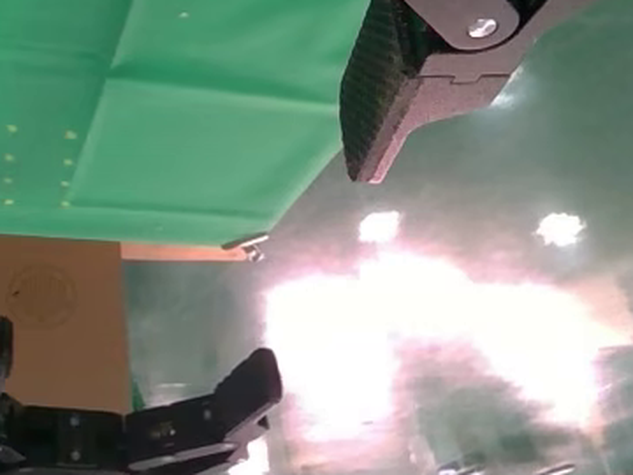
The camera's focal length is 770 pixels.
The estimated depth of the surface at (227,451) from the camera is 33.7 cm.
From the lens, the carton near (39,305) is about 175.1 cm away.
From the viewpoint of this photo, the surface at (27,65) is 76.3 cm away.
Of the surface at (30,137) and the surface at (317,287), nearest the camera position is the surface at (30,137).
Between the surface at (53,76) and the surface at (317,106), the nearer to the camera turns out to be the surface at (53,76).
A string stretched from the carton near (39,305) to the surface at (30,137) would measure 98.4 cm.
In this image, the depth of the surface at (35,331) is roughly 172.0 cm.
